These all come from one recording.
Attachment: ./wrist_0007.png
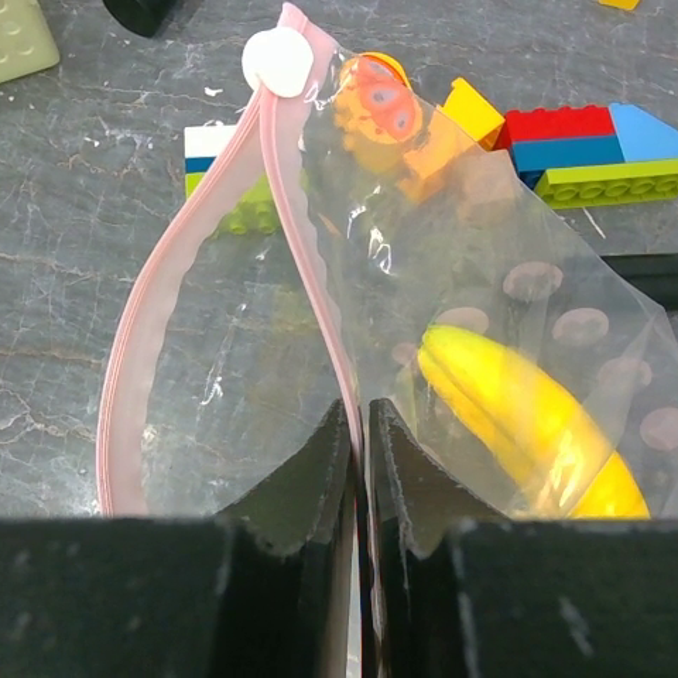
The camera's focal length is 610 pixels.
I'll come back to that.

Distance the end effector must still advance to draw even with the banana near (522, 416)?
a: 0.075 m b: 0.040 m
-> a: 0.075 m
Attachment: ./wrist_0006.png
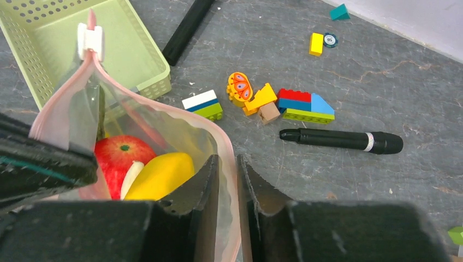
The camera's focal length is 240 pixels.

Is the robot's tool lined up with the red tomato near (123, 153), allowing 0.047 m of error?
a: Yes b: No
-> b: No
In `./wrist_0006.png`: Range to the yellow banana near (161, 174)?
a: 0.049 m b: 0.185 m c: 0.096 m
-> b: 0.185 m
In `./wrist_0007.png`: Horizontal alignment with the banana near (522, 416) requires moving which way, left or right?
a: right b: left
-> a: right
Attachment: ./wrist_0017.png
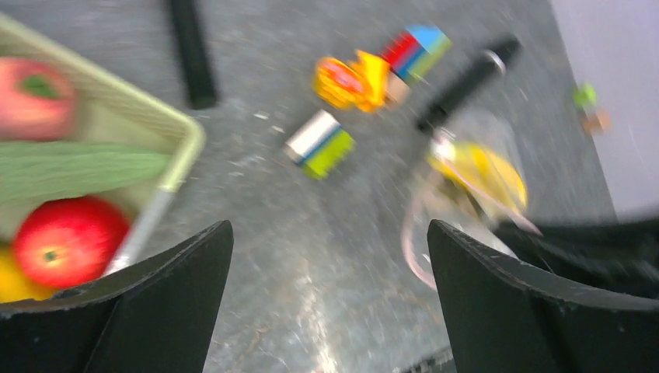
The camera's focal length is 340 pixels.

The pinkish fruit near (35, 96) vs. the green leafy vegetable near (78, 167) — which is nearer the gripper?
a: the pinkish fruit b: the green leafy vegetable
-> b: the green leafy vegetable
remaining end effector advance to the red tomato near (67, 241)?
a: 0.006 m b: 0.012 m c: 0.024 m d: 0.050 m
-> d: 0.050 m
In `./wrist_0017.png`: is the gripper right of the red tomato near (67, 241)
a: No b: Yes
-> b: Yes
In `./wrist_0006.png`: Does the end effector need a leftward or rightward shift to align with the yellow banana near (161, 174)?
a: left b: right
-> a: left
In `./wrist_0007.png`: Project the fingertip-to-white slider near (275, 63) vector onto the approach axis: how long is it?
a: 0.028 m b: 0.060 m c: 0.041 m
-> b: 0.060 m
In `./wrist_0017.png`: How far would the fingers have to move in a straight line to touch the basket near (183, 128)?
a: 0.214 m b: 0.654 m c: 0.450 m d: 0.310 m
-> a: 0.214 m
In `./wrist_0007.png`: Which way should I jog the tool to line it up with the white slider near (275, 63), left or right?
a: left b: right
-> a: left
